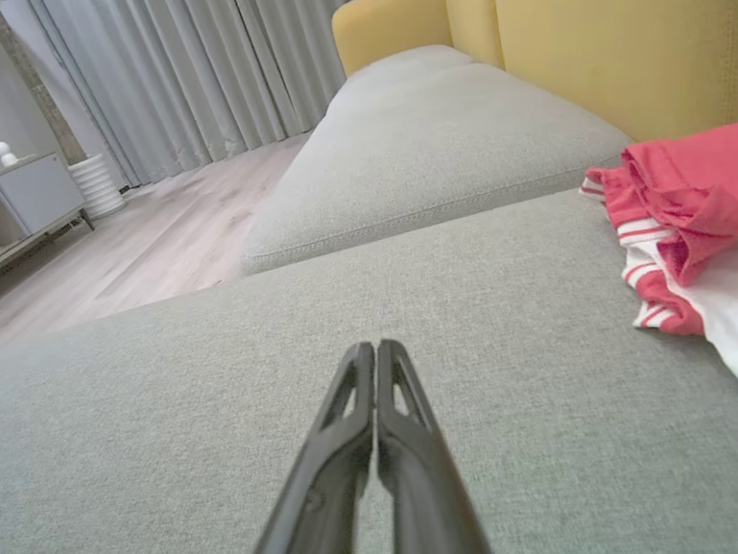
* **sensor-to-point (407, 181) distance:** 62.1 centimeters.
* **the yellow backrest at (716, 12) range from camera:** 45.8 centimeters.
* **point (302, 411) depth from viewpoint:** 23.4 centimeters.
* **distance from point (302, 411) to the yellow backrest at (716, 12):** 53.4 centimeters.
